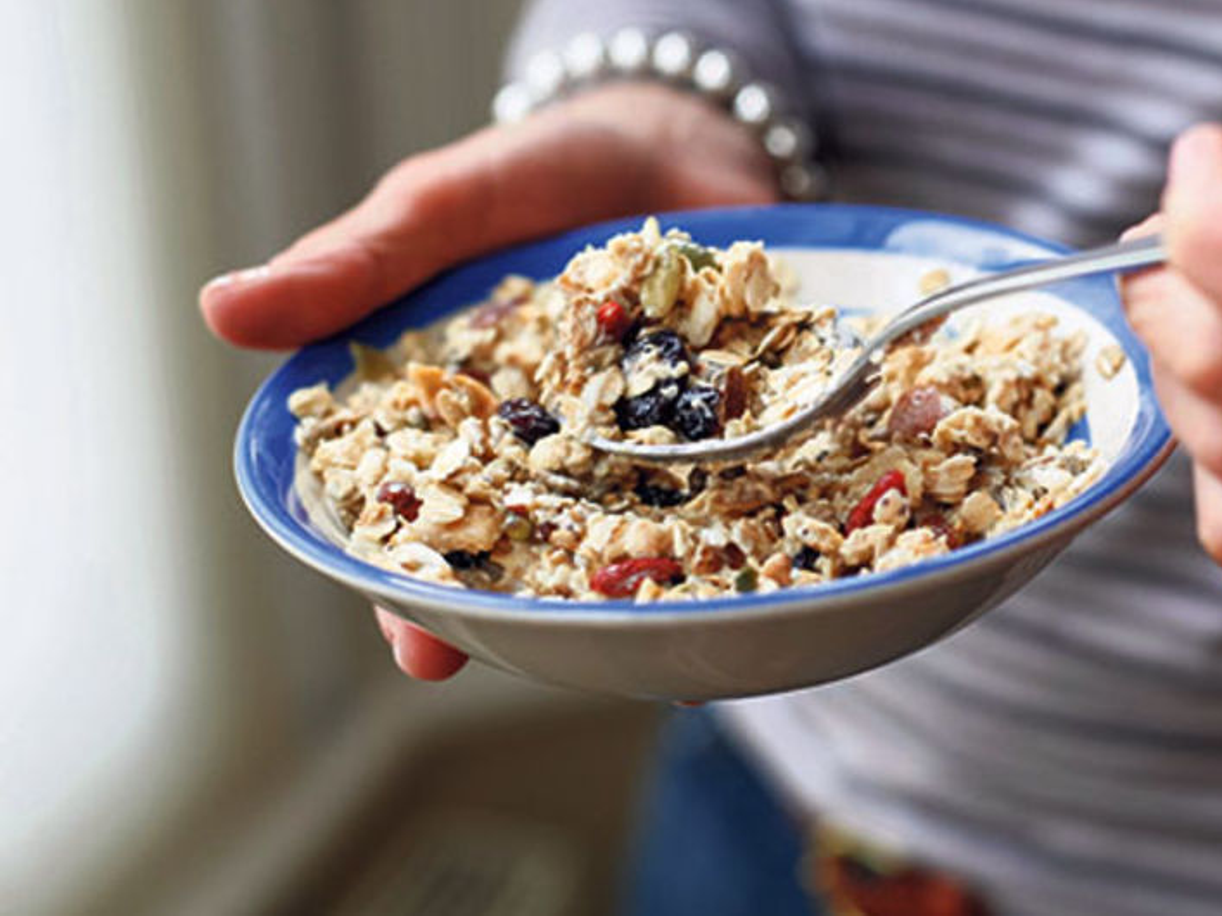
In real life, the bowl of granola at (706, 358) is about 16.9 centimetres long.
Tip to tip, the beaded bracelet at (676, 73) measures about 6.9 centimetres.
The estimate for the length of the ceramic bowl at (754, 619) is 14.8 centimetres.
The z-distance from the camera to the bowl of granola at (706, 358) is 47.9 centimetres.
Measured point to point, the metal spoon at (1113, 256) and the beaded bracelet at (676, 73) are 23.0 centimetres apart.
